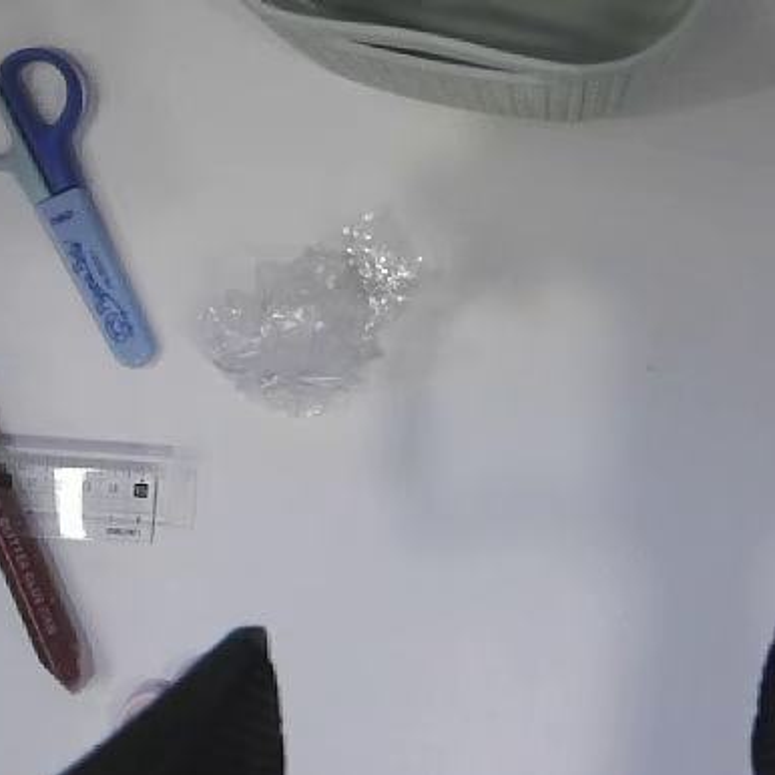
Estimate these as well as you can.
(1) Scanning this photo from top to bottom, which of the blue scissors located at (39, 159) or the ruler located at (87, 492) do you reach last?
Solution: the ruler
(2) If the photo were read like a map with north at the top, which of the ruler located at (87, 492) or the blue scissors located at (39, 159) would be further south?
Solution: the ruler
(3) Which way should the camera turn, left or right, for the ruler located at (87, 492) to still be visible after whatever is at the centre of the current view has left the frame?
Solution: left
